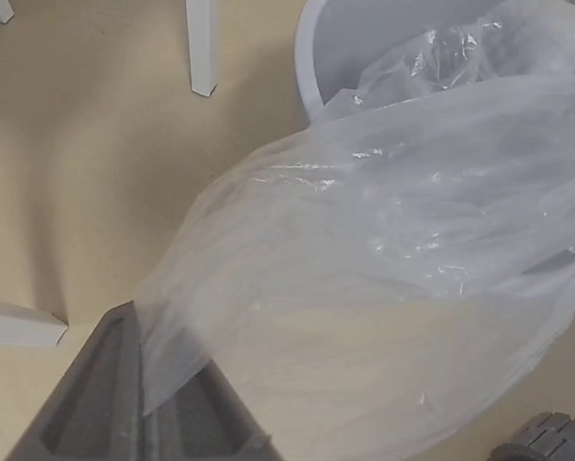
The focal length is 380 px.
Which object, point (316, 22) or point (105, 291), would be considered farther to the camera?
point (105, 291)

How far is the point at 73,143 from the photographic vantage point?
39.2 cm

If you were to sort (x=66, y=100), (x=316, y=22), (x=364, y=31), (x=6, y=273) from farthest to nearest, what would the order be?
(x=66, y=100), (x=6, y=273), (x=364, y=31), (x=316, y=22)

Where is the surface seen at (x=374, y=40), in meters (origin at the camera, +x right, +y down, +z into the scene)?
(0.074, -0.136, 0.272)

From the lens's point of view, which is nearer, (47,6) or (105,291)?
(105,291)

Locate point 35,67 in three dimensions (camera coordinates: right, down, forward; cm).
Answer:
(-34.3, -21.8, 40.6)

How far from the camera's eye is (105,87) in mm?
420

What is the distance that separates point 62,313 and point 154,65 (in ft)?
1.09

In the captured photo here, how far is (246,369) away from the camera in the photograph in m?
0.33

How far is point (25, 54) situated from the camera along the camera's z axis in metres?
0.41

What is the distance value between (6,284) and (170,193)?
8.25 inches

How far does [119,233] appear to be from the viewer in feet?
1.24

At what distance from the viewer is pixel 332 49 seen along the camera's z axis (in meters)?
0.24

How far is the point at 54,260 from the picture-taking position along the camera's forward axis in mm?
353

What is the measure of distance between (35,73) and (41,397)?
413 mm

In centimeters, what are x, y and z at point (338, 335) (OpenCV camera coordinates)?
(5.0, 9.8, 37.7)

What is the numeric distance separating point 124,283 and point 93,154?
0.16m

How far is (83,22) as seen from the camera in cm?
44.2

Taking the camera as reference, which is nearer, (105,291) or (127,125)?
(105,291)

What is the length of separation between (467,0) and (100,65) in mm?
434

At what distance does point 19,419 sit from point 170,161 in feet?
1.05

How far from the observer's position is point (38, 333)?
28.0cm

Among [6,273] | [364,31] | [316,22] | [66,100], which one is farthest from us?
[66,100]
